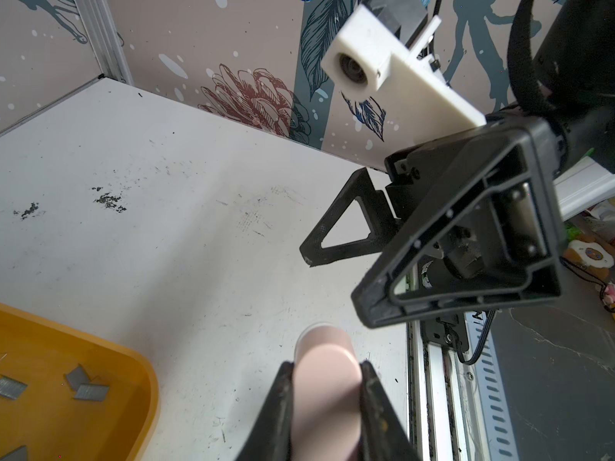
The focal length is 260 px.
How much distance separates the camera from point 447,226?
0.301 feet

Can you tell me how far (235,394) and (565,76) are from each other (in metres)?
0.38

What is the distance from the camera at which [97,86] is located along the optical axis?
57.1 centimetres

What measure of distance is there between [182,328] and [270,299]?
0.11 meters

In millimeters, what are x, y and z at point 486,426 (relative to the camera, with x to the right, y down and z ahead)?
(232, 236, 323)

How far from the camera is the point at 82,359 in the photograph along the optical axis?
0.30 metres

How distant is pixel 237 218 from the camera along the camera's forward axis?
1.462ft

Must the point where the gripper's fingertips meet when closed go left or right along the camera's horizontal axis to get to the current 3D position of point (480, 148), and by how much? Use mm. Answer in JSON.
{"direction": "right", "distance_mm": 59}

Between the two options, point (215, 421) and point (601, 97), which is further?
point (215, 421)

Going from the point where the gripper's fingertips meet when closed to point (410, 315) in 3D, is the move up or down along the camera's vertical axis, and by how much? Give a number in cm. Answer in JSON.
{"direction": "up", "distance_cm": 1.8}

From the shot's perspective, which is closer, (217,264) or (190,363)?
(190,363)

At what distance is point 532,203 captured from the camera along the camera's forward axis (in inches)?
3.41

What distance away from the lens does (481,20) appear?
39.7 centimetres

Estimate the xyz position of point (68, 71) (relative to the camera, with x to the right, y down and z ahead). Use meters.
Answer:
(-0.485, -0.303, 0.557)

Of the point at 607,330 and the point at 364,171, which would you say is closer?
the point at 364,171

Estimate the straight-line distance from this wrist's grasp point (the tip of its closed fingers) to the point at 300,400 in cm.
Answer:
1.6

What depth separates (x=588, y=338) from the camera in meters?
0.42

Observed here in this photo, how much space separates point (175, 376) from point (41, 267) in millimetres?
219

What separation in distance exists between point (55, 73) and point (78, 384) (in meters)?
0.56

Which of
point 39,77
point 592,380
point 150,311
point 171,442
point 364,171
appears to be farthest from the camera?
point 39,77

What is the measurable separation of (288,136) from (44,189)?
456 mm

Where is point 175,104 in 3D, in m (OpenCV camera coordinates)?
(-0.288, -0.260, 0.587)

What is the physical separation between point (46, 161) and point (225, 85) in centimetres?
34.6

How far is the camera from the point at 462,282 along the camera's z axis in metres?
0.10

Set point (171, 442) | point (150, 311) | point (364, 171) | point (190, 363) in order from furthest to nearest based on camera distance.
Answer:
point (150, 311) > point (190, 363) > point (171, 442) > point (364, 171)

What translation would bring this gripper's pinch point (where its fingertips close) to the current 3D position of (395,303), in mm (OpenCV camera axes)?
(28, -23, 2)

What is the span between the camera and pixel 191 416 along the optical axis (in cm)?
28.9
